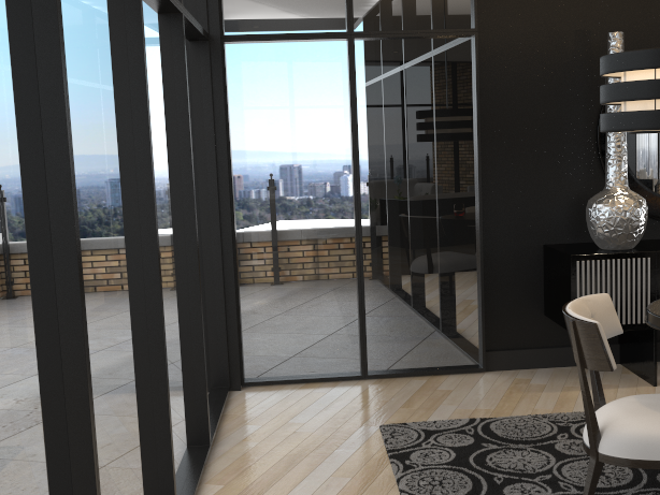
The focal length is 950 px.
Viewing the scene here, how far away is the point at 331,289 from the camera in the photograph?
5.69 m

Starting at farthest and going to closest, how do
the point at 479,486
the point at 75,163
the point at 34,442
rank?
1. the point at 479,486
2. the point at 75,163
3. the point at 34,442

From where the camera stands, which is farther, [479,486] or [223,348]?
[223,348]

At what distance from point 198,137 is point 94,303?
267 centimetres

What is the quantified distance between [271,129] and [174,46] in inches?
52.9

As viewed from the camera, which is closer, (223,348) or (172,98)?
(172,98)

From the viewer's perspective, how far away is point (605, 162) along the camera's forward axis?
17.4ft

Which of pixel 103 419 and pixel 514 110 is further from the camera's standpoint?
pixel 514 110

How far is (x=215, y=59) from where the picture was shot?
540 cm

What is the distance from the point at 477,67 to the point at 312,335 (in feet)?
6.12

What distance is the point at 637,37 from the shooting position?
18.4 feet

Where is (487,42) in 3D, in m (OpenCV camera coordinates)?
(0.93, -1.21, 5.58)

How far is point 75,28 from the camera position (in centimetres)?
251

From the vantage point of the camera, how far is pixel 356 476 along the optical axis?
4037 mm

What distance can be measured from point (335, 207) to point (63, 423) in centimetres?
356

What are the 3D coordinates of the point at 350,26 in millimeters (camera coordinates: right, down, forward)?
(123, -1268, 5479)

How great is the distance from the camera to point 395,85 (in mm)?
5575

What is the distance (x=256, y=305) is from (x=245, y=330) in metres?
0.16

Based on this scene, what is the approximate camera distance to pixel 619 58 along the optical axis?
3.12m

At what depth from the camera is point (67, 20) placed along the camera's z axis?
242 cm

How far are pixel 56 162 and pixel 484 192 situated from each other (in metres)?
3.84

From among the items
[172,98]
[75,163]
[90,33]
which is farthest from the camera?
[172,98]

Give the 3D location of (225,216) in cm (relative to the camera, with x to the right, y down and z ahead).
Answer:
(-60, -18, 549)
